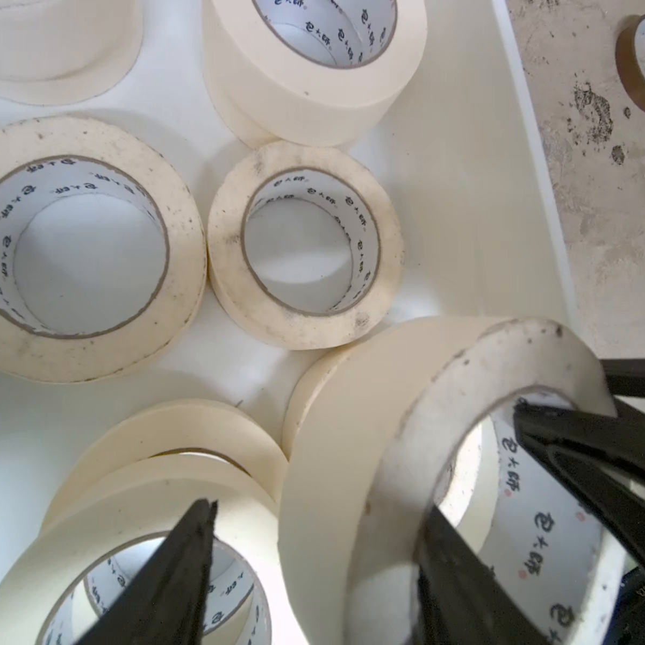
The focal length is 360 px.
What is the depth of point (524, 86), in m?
0.189
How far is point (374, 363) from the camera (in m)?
0.097
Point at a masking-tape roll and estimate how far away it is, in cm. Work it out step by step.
Position in the image: (38, 162)
Opposite edges: (42, 118), (75, 382)
Apparent size = √((75 − 42)² + (382 − 118)²) = 266 px
True size ≈ 11.4 cm
Distance from the camera = focal length × true size ÷ apparent size = 360 × 11.4 ÷ 266 = 15.4 cm
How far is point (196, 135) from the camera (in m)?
0.223
